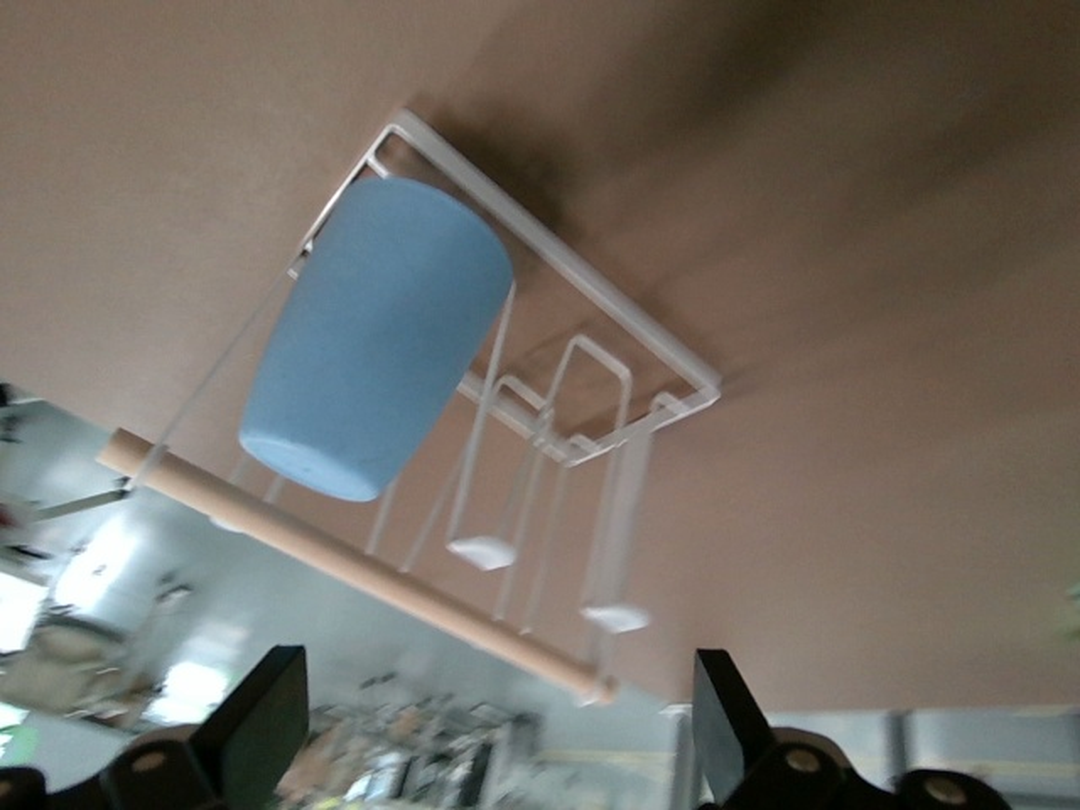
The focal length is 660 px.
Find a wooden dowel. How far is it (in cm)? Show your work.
Position in the image: (388, 583)
Endpoints: (107, 444), (612, 699)
Size in pixels = √((612 − 107)² + (699 − 444)²) = 566 px
True size ≈ 24.4 cm
Distance = focal length × true size ÷ size in pixels = 660 × 24.4 ÷ 566 = 28.5 cm
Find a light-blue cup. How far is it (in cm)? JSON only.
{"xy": [372, 345], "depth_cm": 22.0}
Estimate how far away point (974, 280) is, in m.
0.289
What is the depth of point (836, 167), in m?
0.262
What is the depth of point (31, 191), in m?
0.379
